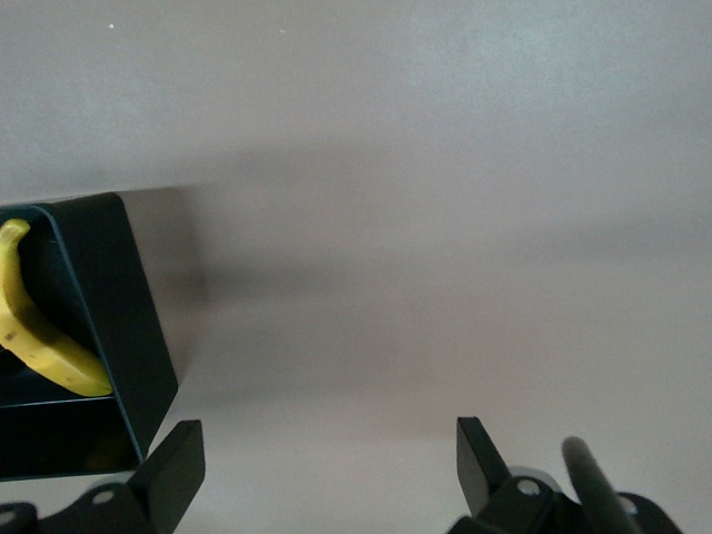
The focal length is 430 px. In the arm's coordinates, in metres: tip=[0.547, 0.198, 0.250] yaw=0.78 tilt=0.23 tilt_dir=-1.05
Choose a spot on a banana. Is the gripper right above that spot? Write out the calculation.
Banana: pixel (48, 350)
Spot straight below the gripper: (360, 240)
Error right in the image ≈ -0.299 m
Error up in the image ≈ -0.099 m
Image right, in the arm's axes = (cos(yaw), sin(yaw)) = (cos(0.78), sin(0.78)) = (0.711, 0.703)
Image up, in the arm's axes = (-sin(yaw), cos(yaw)) = (-0.703, 0.711)
Move = error right × image right + error up × image up = -0.299 × (0.711, 0.703) + (-0.099) × (-0.703, 0.711) = (-0.143, -0.281) m
Goal = tip + move = (0.547, 0.198) + (-0.143, -0.281) = (0.404, -0.083) m
Length of the move = √((-0.143)² + (-0.281)²) = 0.315 m
Lined up (within 0.02 m)? 0.315 ≥ 0.02, so no
